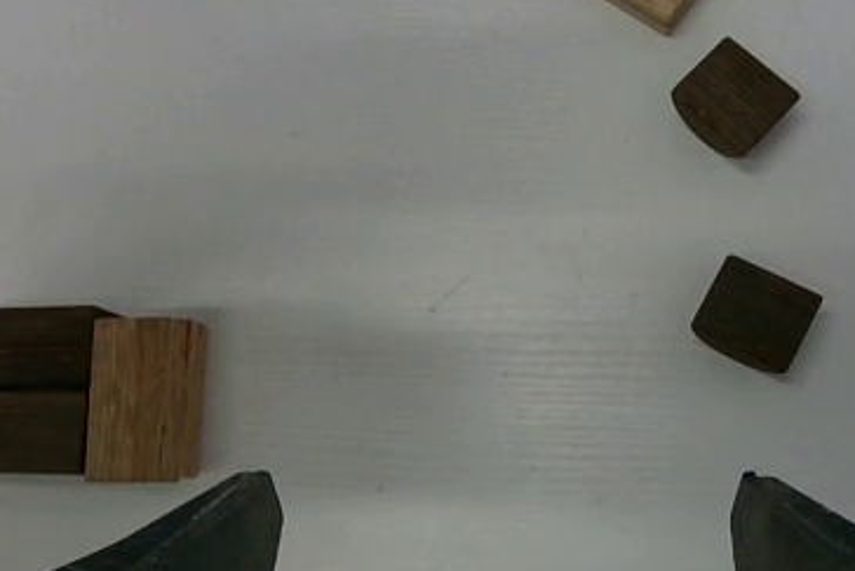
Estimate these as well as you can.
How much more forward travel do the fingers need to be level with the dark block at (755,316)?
About 5.3 in along the axis.
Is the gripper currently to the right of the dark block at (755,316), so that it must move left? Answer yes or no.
no
